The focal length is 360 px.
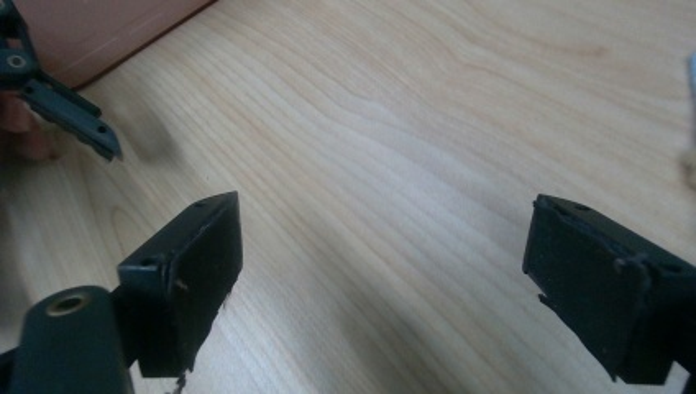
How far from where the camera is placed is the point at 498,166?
153 mm

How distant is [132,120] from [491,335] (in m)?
0.212

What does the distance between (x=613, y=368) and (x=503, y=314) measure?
5.9cm

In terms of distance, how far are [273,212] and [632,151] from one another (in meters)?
0.154

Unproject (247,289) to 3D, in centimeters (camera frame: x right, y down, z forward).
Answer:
(-4.1, 3.8, 14.6)

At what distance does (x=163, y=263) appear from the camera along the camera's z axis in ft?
0.205

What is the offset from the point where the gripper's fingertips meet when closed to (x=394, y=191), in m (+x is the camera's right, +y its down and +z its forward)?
(0.012, -0.009, 0.043)

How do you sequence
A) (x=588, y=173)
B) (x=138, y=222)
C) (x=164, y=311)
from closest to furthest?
(x=164, y=311), (x=588, y=173), (x=138, y=222)

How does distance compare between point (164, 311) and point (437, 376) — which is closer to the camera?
point (164, 311)

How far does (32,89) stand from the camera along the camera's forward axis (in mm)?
142

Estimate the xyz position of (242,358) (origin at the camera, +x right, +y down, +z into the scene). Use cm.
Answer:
(-4.0, 6.1, 13.4)

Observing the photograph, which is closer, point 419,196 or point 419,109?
point 419,196

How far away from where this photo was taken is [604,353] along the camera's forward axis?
0.070 meters

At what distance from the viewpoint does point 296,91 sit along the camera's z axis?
0.633 feet

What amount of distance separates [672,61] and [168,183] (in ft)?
0.806

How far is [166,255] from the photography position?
0.212 feet

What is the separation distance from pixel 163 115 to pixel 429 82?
0.148 m

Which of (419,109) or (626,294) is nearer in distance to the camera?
(626,294)

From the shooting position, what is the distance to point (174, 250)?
0.066 meters

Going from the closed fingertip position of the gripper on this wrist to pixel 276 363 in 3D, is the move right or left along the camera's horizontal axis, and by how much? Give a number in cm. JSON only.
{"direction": "left", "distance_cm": 3.5}

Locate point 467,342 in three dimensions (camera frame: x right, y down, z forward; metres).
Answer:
(0.042, 0.051, 0.124)

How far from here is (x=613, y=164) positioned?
145mm

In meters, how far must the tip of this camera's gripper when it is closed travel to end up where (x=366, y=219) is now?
0.039

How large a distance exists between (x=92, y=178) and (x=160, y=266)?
0.163 meters

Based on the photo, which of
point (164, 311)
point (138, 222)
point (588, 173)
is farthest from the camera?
point (138, 222)

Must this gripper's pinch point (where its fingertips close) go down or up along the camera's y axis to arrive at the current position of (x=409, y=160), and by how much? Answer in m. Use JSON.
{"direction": "up", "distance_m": 0.023}

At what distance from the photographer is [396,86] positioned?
183 millimetres
